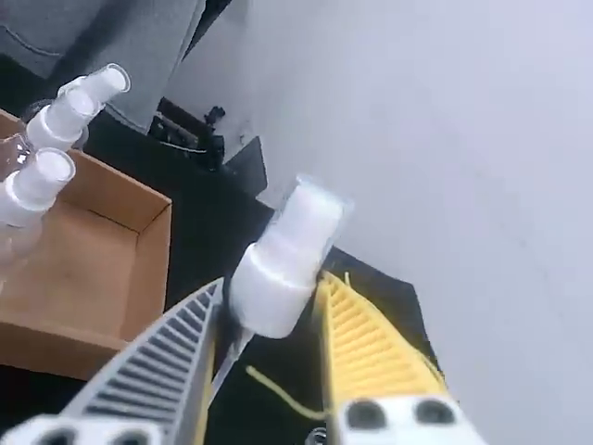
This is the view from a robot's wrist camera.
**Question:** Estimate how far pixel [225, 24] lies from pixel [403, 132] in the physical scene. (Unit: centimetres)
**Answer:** 85.8 centimetres

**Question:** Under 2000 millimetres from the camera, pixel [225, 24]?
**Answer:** Yes

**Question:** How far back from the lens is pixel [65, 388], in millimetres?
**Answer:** 284 millimetres

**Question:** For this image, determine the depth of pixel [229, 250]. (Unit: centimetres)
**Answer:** 51.6 centimetres

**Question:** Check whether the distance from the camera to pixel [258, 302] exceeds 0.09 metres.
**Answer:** Yes

